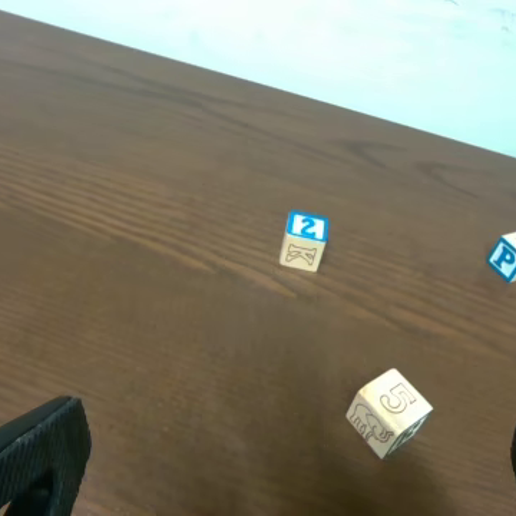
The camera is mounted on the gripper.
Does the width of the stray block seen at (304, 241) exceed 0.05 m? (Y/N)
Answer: N
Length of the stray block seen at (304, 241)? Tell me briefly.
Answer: It's about 0.041 m long.
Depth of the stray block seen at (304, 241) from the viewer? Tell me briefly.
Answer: It's roughly 0.329 m from the lens.
